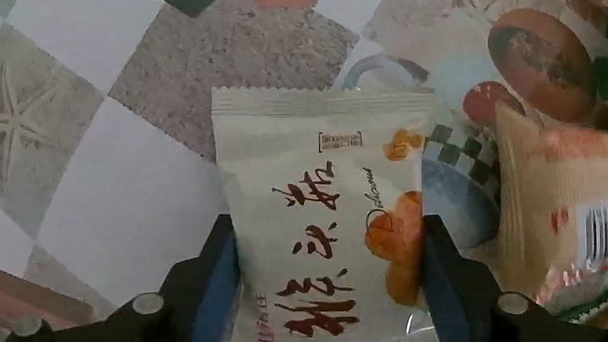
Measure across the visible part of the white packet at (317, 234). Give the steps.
Actual size ≈ 4.7 cm
Opposite edges: (236, 234), (422, 234)
Size in the image = 422 − 236 = 186 px
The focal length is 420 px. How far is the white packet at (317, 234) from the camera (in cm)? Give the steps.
Depth = focal length × actual size / size in the image = 420 × 4.7 / 186 = 10.6 cm
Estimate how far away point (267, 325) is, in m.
0.103
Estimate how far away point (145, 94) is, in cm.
13.2
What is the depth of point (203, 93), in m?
0.133
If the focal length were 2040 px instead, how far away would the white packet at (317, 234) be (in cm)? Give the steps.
Depth = focal length × actual size / size in the image = 2040 × 4.7 / 186 = 51.5 cm
